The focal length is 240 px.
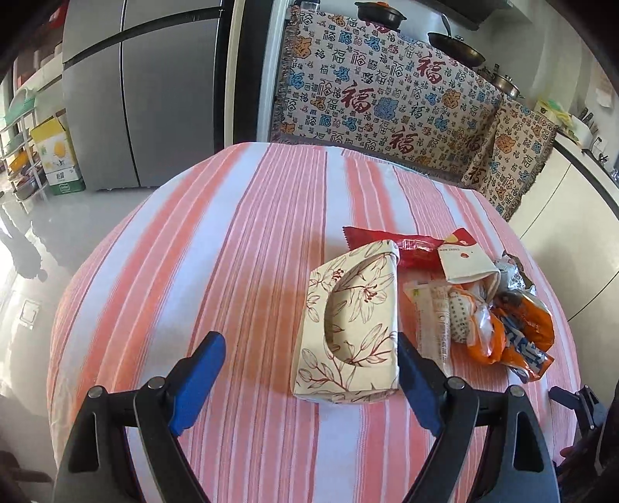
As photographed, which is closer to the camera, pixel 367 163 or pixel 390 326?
pixel 390 326

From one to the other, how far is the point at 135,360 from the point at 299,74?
3.031 feet

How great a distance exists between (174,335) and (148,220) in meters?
0.125

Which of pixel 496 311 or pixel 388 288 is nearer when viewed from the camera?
pixel 388 288

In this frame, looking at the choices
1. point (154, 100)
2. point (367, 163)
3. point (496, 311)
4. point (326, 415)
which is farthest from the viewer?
point (154, 100)

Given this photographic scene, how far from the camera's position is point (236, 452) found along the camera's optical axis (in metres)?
0.100

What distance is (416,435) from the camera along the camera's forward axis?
0.386 ft

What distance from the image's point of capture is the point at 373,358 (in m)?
0.097

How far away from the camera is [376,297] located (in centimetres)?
11.3

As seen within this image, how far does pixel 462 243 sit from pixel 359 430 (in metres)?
0.182

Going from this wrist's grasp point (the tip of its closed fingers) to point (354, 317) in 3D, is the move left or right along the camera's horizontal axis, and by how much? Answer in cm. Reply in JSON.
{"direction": "right", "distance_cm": 2.6}

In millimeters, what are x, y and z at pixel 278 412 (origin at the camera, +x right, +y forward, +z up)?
(-15, 121, -89)

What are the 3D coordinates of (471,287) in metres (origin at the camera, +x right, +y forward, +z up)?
(0.144, 0.165, -0.021)

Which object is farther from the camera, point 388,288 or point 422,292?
point 422,292

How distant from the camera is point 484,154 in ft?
2.511

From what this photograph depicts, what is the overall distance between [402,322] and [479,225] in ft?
0.869

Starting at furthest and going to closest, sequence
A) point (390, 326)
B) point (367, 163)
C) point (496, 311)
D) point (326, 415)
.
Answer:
point (367, 163) → point (496, 311) → point (326, 415) → point (390, 326)

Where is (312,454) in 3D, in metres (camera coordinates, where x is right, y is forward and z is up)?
(0.005, 0.106, -0.113)

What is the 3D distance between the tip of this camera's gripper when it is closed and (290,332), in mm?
29

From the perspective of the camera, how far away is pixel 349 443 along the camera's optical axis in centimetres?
11.3

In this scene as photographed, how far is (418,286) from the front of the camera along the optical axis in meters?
0.179

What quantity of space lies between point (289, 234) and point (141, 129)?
99.4 cm

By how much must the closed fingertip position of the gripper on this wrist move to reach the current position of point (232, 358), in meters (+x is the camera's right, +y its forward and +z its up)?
(-0.044, 0.006, -0.025)

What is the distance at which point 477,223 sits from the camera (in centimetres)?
30.4

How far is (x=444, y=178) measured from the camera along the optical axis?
3.037ft

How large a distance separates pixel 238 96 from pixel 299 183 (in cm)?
67.6

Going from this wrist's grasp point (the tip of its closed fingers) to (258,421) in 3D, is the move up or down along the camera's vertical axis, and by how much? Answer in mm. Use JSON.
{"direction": "down", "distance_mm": 58}
